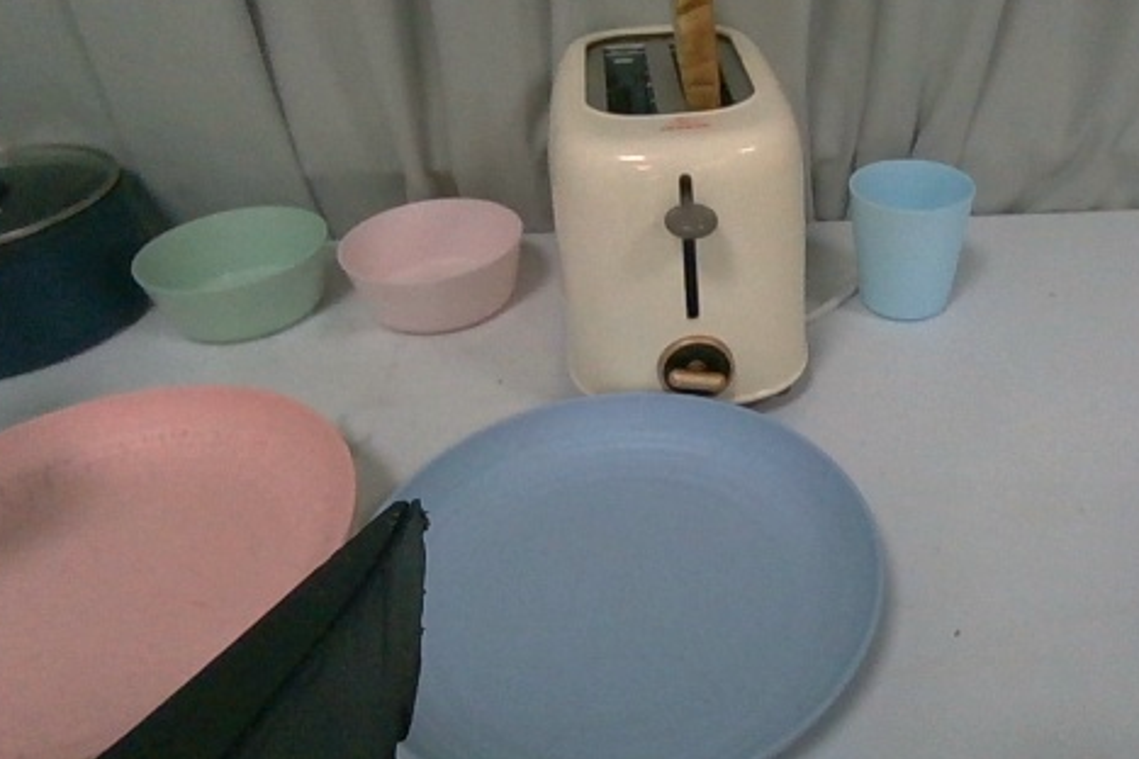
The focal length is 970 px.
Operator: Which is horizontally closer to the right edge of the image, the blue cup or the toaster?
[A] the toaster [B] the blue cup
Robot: B
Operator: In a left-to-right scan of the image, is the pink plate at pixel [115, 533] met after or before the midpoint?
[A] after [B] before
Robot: B
